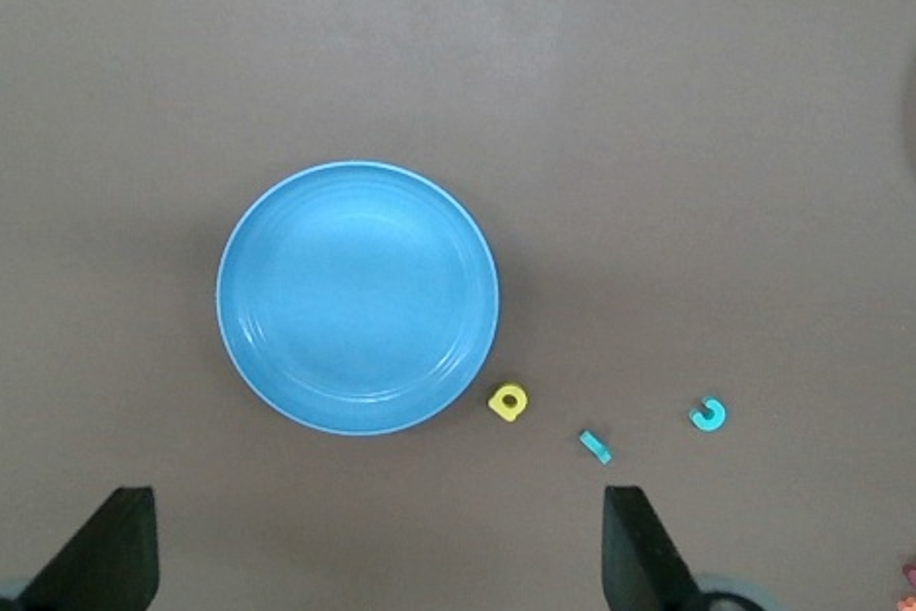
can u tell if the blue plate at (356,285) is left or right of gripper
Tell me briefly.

The blue plate at (356,285)? left.

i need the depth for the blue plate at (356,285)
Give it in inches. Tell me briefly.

About 21.6in from the camera.

